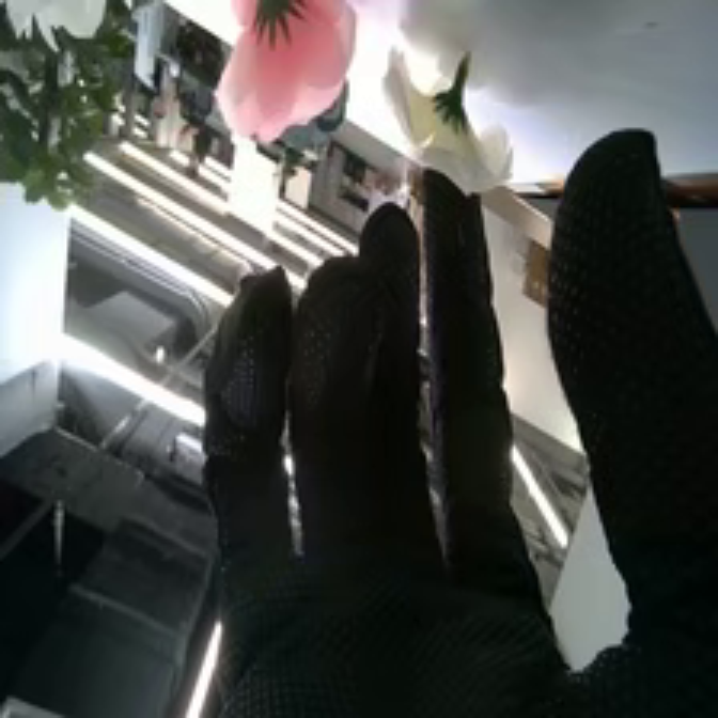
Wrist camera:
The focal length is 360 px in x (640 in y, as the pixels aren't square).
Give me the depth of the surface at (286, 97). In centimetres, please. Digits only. 11.7
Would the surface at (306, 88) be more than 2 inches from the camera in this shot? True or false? true
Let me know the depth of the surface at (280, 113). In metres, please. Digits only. 0.118
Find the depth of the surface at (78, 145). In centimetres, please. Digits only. 281.3
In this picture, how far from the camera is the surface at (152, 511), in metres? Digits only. 3.236
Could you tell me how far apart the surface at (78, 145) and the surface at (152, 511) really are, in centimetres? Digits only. 179.0
